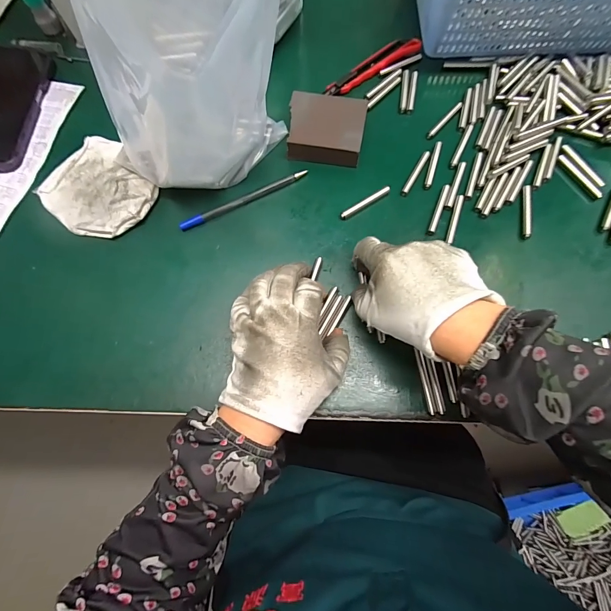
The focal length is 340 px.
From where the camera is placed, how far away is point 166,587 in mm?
227

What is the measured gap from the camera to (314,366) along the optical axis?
257mm

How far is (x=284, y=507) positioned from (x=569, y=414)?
0.31 meters

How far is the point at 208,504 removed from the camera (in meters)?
0.23

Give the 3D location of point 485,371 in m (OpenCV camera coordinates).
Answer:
(0.101, 0.037, 0.191)

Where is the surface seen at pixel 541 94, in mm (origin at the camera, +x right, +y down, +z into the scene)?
(260, -232, 376)

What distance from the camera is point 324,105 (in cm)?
36.6

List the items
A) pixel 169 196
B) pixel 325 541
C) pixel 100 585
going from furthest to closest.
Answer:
pixel 169 196 → pixel 325 541 → pixel 100 585

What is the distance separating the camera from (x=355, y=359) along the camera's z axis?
302 mm

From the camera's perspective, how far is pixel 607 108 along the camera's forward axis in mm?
364

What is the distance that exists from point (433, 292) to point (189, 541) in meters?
0.24

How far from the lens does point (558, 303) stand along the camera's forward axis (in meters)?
0.32

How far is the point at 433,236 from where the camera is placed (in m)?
0.34

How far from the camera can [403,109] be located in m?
0.39

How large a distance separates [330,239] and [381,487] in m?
0.29

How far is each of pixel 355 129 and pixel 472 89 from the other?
154mm

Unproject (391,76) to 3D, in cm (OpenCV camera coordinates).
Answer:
(10.2, -27.0, 40.1)

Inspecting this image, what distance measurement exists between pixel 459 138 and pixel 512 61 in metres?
0.12

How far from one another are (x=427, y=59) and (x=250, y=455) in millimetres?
472

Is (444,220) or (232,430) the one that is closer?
(232,430)

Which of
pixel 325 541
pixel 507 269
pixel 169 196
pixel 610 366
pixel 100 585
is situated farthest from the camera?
pixel 169 196

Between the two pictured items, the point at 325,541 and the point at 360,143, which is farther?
the point at 360,143

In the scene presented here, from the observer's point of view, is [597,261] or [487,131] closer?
[597,261]
